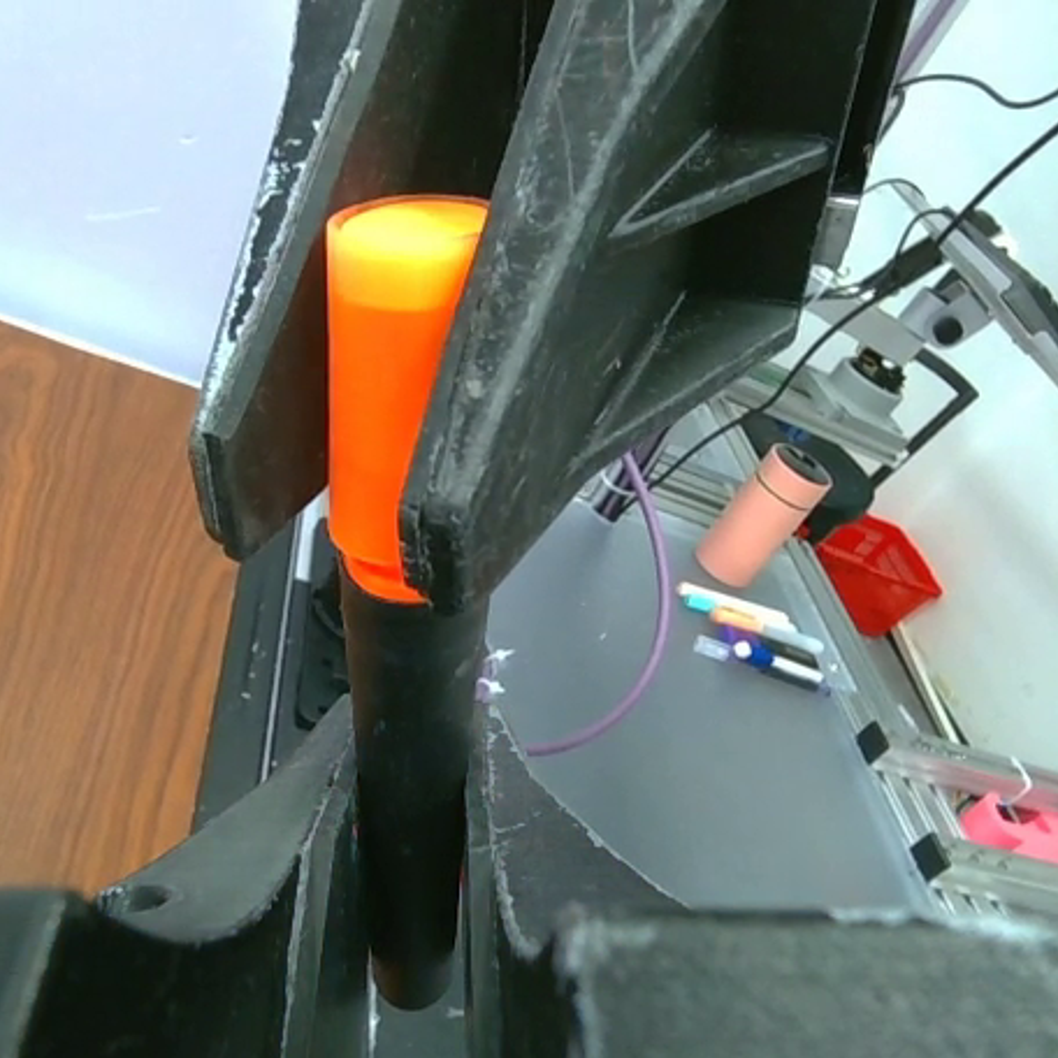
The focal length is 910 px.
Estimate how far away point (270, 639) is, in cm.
58.9
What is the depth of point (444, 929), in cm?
12.0
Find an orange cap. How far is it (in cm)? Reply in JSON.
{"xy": [400, 254], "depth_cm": 7.6}
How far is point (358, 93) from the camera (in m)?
0.084
